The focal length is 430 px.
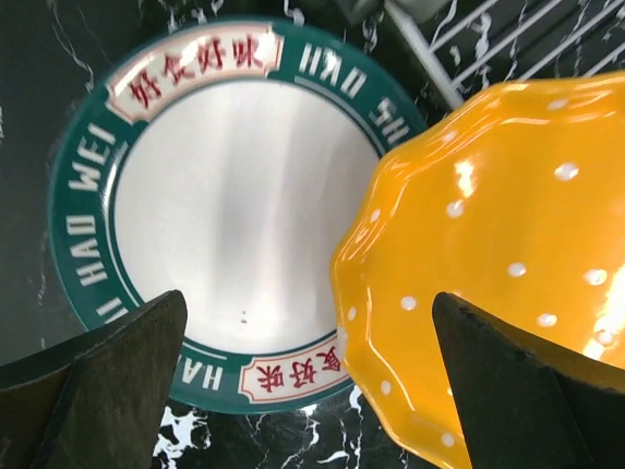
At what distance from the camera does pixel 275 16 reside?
27.3cm

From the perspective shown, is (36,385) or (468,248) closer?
(36,385)

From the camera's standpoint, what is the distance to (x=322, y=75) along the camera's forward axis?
216 millimetres

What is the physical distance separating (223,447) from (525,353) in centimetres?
27.1

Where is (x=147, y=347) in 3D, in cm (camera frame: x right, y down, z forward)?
(-4.4, 3.0, 11.2)

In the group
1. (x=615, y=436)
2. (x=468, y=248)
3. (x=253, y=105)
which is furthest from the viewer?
(x=253, y=105)

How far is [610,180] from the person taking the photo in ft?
0.573

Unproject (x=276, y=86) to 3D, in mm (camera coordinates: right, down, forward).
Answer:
(-18, -75, 218)

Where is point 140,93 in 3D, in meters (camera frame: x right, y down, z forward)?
(-0.082, -0.067, 0.204)

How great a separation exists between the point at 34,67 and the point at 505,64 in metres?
0.304

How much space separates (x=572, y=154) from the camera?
17.6 cm

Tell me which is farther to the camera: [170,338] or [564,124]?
[564,124]

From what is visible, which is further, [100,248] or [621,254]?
[100,248]

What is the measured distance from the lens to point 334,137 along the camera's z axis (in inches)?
8.94

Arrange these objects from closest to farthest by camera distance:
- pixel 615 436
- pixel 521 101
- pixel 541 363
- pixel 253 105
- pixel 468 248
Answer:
pixel 615 436, pixel 541 363, pixel 521 101, pixel 468 248, pixel 253 105

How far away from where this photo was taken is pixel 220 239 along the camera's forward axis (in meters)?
0.230

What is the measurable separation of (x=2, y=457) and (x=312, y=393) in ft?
0.596

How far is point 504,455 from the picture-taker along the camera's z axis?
3.72 inches

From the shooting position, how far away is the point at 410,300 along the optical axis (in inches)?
8.13

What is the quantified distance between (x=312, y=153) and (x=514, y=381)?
6.43 inches

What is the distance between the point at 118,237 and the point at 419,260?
15.0cm

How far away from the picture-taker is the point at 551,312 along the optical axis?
192 millimetres

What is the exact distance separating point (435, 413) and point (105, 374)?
17.7cm
